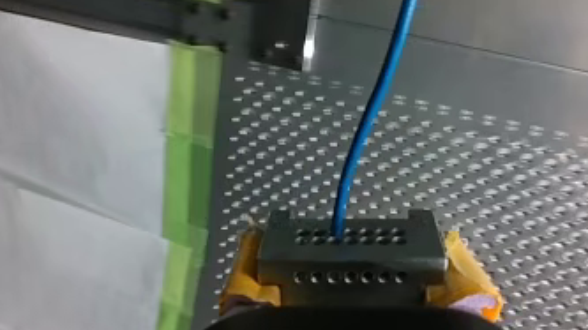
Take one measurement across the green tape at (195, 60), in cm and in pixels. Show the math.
Actual span ≈ 4.8 cm
Edge pixels: (164, 207), (207, 209)
Span in pixels = √((207 − 164)² + (209 − 207)²) = 43 px
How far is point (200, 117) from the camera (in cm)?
52.8
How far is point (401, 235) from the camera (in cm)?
12.4
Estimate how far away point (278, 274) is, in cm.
11.9
